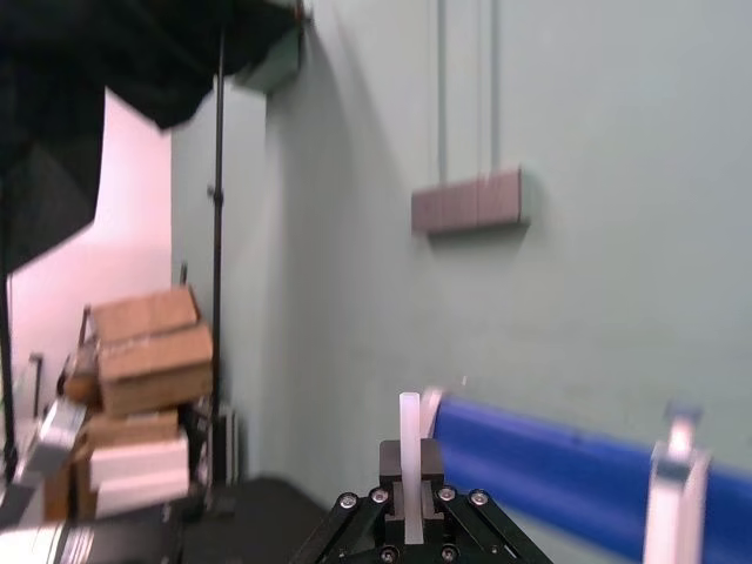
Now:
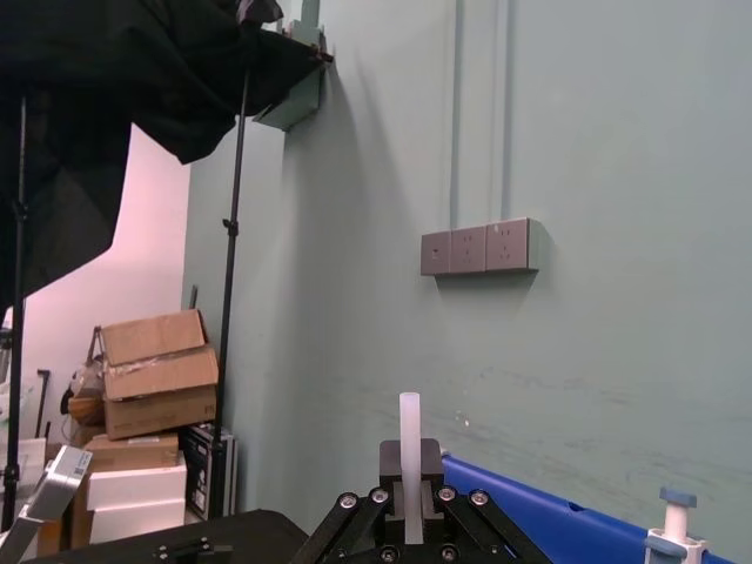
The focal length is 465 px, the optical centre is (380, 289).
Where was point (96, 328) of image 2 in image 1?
[86, 310]
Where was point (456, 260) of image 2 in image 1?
[447, 216]
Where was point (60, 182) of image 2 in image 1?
[35, 157]
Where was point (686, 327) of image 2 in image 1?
[681, 267]
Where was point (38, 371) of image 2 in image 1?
[30, 357]
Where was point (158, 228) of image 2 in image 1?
[142, 206]
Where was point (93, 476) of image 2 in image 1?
[94, 455]
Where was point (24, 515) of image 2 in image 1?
[20, 473]
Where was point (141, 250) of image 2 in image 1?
[126, 229]
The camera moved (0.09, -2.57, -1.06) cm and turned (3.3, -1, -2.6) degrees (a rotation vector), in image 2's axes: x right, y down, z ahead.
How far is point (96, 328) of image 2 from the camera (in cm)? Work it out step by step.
In image 1: (86, 310)
Lens distortion: small
Corrected for the turn = (86, 310) rotated by (-3.3, 1, 2.6) degrees = (95, 323)
Disparity in y = 323 - 328 = -5 px, too small to triangulate
Depth by eye ≈ 169.1 cm
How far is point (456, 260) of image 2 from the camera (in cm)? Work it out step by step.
In image 1: (447, 216)
Lens distortion: small
Corrected for the turn = (447, 216) rotated by (-3.3, 1, 2.6) degrees = (457, 246)
Disparity in y = 246 - 260 = -14 px
Pixels from centre = 246 - 289 = -43 px
Depth = (focal length · move down - pixels from centre · move ahead) / disparity = (465 · (-2.57) - (-43) · (-1.06)) / (-14) = (-1195.05 - 45.58) / (-14) = -1240.63 / (-14) = 88.6 cm
